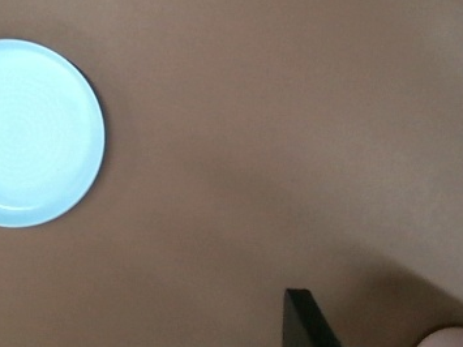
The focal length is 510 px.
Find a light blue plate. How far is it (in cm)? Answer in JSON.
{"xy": [9, 129], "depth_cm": 50.8}
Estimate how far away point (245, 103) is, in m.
0.507
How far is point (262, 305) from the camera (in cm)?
52.8
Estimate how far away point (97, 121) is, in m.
0.496
